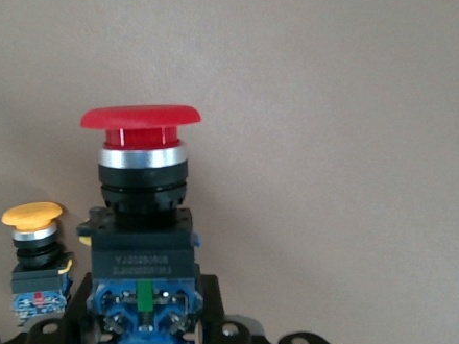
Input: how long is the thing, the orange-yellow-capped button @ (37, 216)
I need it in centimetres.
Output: 3.6 centimetres
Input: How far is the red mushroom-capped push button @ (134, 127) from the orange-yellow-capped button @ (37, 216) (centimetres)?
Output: 16.9 centimetres
